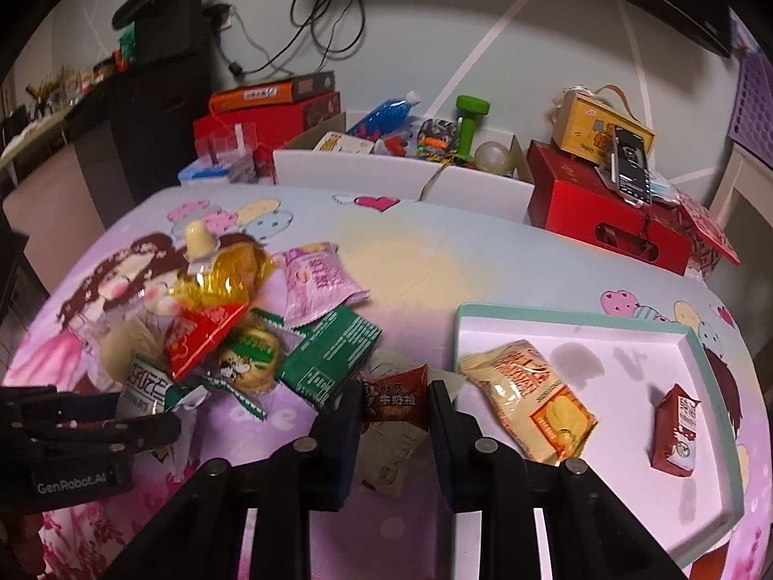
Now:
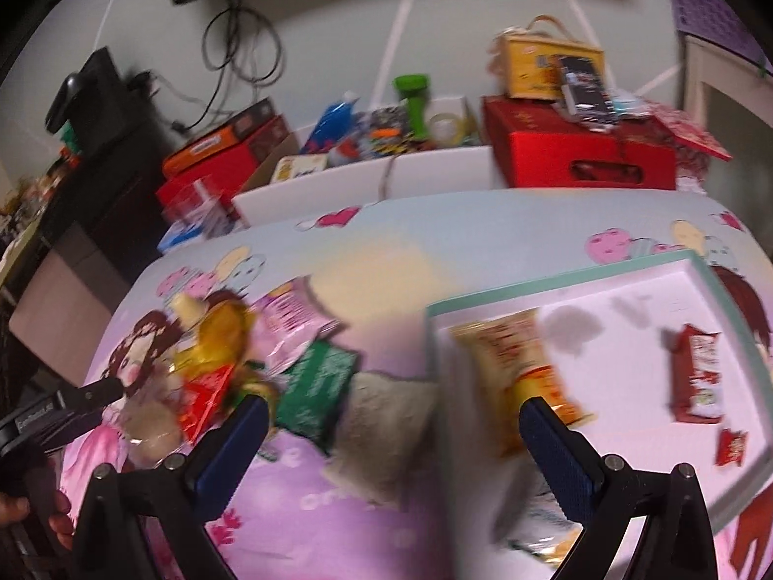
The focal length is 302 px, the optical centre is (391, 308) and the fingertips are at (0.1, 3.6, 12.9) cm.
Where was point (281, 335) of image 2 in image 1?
[308, 289]
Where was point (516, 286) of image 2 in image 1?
[539, 310]
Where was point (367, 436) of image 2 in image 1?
[379, 414]
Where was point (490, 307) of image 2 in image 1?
[513, 323]
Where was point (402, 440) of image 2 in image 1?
[415, 426]
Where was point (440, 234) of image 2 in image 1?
[473, 247]
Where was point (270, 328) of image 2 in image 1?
[299, 279]
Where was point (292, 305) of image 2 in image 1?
[325, 264]
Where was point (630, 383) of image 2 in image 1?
[620, 424]
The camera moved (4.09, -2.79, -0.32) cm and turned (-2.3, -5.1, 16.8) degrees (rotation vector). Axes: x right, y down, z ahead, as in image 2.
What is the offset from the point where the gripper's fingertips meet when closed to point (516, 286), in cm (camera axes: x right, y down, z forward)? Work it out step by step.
Match in image 1: (539, 310)
Lens distortion: too large to triangulate
Estimated depth ~ 21.4 cm
Right of the camera ~ 9.4 cm
Down from the camera ~ -1.7 cm
Offset = (right, down, depth) - fingertips = (9.4, -1.7, 21.4) - (0.1, 3.6, 12.9) = (9.3, -5.3, 8.5) cm
Would the fingertips close on that exact spot? no
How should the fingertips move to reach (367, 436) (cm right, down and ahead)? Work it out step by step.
Match in image 1: (379, 414)
Lens distortion: small
Corrected for the turn = (379, 414) rotated by (2.3, 5.1, -16.8) degrees = (435, 396)
Parallax in x = 435 - 367 = 68 px
Pixels from centre = 435 - 391 = 44 px
Depth = (focal length * move right - pixels from centre * move ahead) / parallax = (302 * 4.09 - 44 * (-0.32)) / 68 = (1235.18 - (-14.08)) / 68 = 1249.26 / 68 = 18.4 cm
Right of the camera ~ -1.6 cm
Down from the camera ~ 8.3 cm
Offset = (right, down, depth) - fingertips = (-1.6, 8.3, 18.4) - (0.1, 3.6, 12.9) = (-1.7, 4.7, 5.5) cm
Would the fingertips close on that exact spot? no
